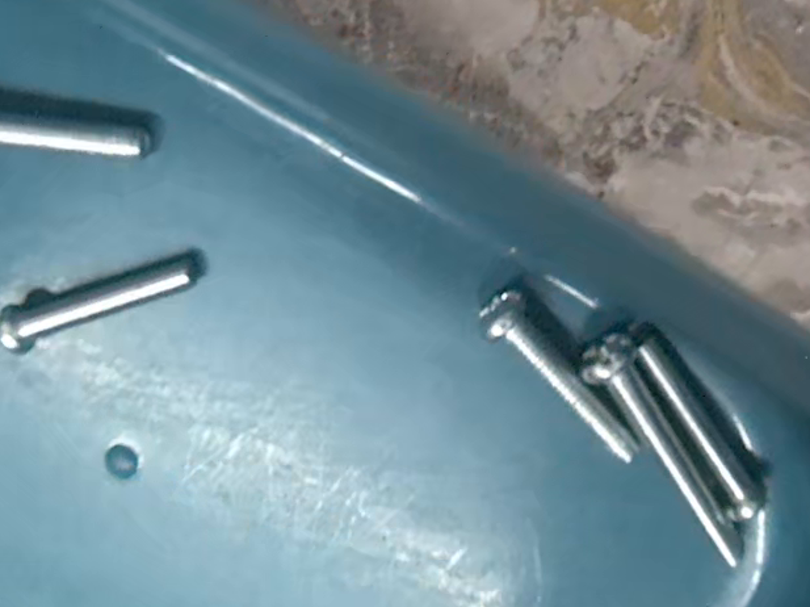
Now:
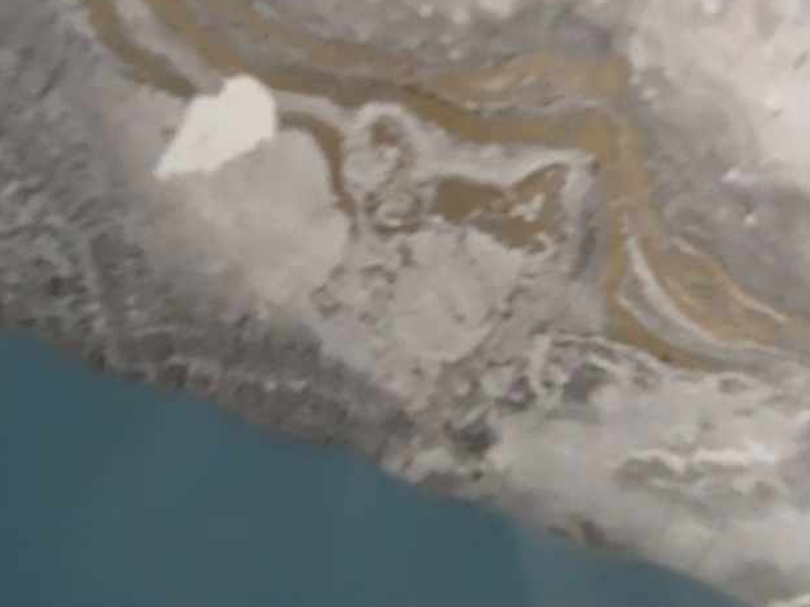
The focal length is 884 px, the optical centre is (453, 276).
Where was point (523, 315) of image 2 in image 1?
[644, 82]
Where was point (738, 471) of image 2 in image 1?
[777, 209]
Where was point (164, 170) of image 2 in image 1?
out of view
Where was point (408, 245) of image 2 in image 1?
[575, 25]
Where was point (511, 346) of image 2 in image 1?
[634, 102]
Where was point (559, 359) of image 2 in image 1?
[665, 115]
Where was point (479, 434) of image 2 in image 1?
[606, 164]
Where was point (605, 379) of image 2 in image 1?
[694, 132]
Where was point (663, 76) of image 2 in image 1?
out of view
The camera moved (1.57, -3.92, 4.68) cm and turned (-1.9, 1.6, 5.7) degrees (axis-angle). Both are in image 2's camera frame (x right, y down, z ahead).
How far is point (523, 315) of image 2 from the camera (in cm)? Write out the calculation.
Match in image 1: (644, 82)
Lens distortion: small, but non-square pixels can throw off triangulation
Depth ≈ 9.0 cm
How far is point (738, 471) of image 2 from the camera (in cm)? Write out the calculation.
Match in image 1: (777, 209)
Lens distortion: small, but non-square pixels can throw off triangulation
Depth ≈ 9.5 cm
